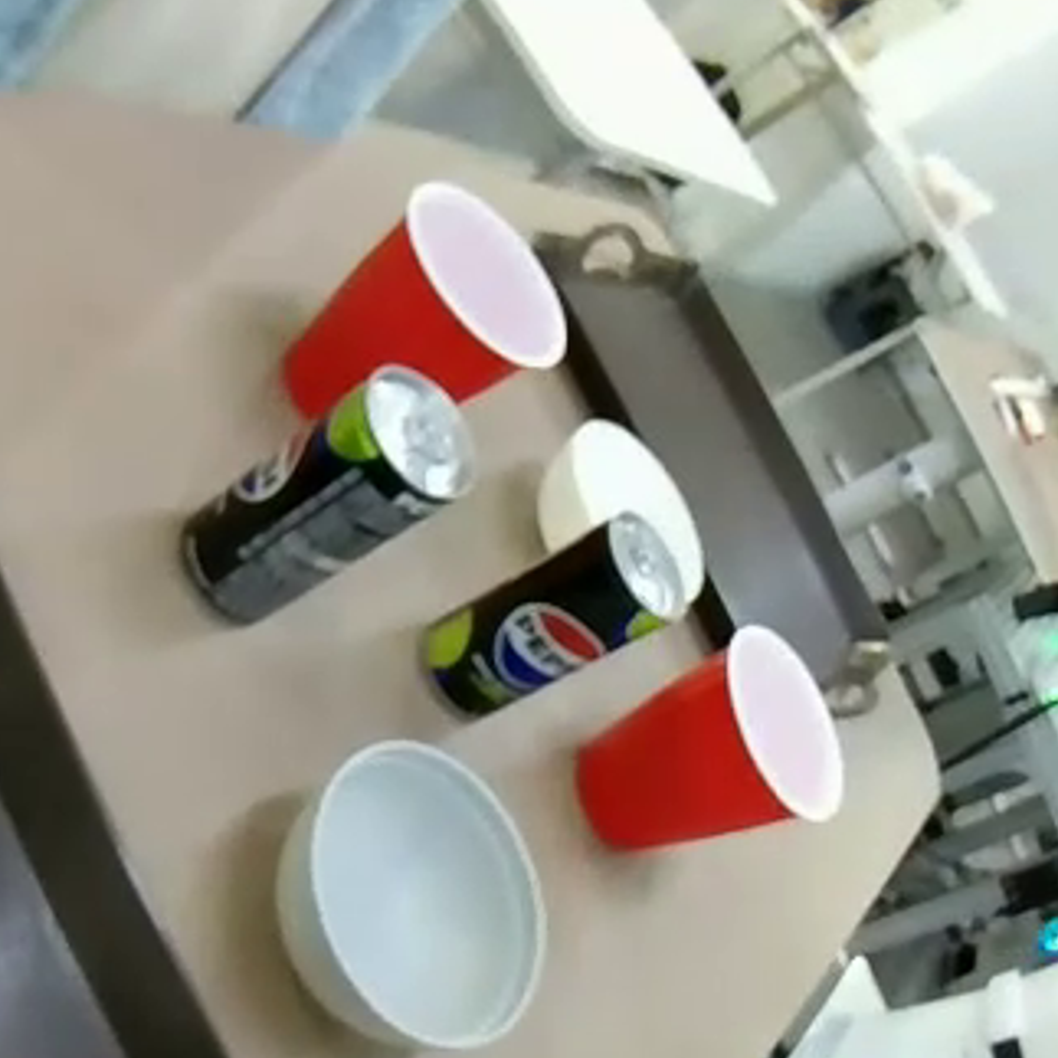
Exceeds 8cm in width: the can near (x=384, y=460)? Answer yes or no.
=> No
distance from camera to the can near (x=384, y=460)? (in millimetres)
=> Approximately 384mm
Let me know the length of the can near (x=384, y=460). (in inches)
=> Approximately 4.7in
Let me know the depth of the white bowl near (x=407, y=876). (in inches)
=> Approximately 17.9in
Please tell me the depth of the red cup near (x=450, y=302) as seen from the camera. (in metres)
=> Approximately 0.473m
